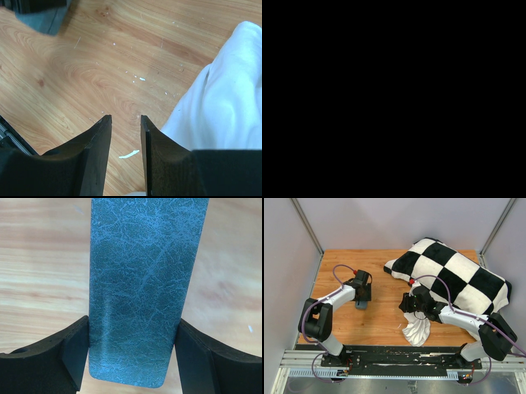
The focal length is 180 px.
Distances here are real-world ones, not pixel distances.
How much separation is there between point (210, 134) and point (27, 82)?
0.338 metres

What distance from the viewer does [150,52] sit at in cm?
24.3

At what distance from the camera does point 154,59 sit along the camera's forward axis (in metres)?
0.240

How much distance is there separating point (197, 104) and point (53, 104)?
24.8 cm

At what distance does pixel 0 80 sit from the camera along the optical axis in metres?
0.384

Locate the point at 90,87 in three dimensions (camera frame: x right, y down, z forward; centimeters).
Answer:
(-6.3, -1.6, 28.4)

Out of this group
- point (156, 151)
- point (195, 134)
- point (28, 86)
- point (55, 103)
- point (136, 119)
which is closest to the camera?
point (156, 151)

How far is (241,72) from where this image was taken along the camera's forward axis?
0.456 feet

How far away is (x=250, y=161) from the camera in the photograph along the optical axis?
32mm

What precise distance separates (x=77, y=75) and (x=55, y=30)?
74mm

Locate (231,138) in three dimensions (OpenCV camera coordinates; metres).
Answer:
(0.075, 0.030, 0.135)

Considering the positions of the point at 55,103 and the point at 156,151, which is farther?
the point at 55,103

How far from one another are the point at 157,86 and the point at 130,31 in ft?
0.290

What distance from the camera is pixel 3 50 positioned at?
0.382m

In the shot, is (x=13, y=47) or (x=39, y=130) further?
(x=13, y=47)

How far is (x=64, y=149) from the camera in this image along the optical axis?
0.257 ft

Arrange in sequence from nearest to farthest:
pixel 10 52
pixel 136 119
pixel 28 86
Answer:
pixel 136 119, pixel 28 86, pixel 10 52

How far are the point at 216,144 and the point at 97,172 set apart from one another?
91 millimetres

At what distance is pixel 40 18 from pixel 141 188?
0.271 metres

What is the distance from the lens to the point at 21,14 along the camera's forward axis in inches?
7.75

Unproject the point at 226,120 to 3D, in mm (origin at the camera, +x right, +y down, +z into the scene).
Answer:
(74, 17, 139)

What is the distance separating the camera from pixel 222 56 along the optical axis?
0.168 m

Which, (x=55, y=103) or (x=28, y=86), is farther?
(x=28, y=86)
